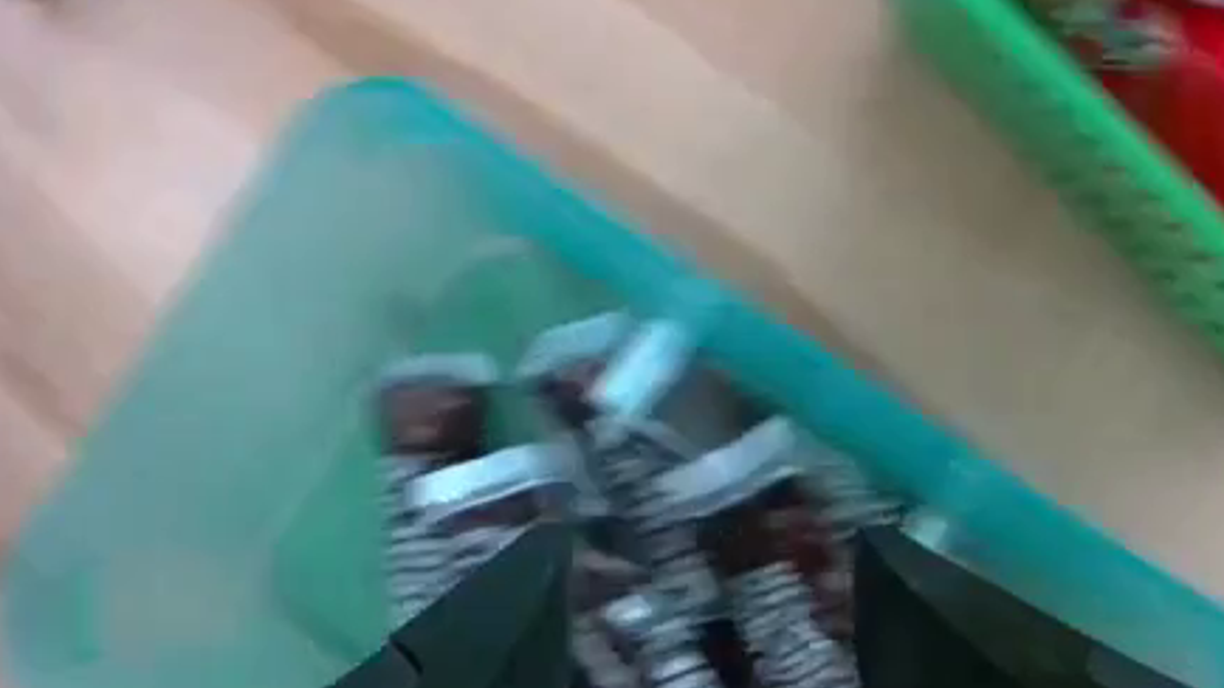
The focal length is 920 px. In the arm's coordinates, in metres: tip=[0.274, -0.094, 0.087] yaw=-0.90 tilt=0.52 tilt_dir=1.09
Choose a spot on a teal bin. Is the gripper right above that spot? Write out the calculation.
Teal bin: pixel (190, 582)
Where the gripper would land: (784, 558)
Gap right in the picture: about -0.149 m
Gap up in the picture: about -0.009 m
Picture right, in the arm's axes = (cos(yaw), sin(yaw)) = (cos(-0.90), sin(-0.90)) = (0.622, -0.783)
Picture up, in the arm's axes = (-sin(yaw), cos(yaw)) = (0.783, 0.622)
Move = gap right * picture right + gap up * picture up = -0.149 * (0.622, -0.783) + (-0.009) * (0.783, 0.622) = (-0.100, 0.111) m
New position = tip + move = (0.274, -0.094) + (-0.100, 0.111) = (0.174, 0.017) m
Distance to move = sqrt((-0.100)^2 + 0.111^2) = 0.149 m
Lined up (within 0.02 m)? 0.149 >= 0.02, so no
